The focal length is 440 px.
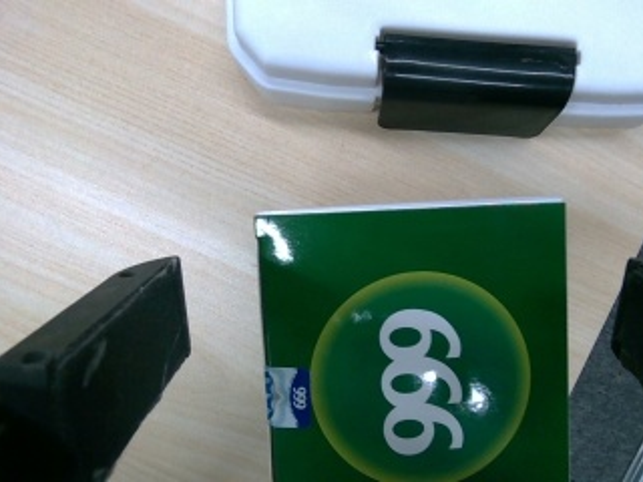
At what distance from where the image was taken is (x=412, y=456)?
0.106m

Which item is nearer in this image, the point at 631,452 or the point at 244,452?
the point at 244,452

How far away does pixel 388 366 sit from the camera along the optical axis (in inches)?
4.13

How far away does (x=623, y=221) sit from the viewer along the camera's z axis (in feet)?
0.564

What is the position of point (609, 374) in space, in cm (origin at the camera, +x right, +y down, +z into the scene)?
(56.5, 26.2, 80.5)

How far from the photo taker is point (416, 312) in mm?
104

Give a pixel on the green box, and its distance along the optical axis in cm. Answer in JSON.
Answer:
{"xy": [416, 352], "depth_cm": 10.4}

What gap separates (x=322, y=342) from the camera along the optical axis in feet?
0.346

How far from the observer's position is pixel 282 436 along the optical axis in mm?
108

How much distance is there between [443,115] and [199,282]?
0.117 metres

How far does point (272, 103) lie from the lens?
0.178m

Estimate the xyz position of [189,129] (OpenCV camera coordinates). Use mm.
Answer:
(-52, -45, 181)

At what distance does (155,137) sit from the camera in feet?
0.596

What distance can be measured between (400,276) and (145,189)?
0.124m

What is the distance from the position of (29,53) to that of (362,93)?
0.442 feet

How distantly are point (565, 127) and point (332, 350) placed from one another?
0.454 feet

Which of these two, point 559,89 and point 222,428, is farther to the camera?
point 222,428

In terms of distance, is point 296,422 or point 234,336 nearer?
point 296,422
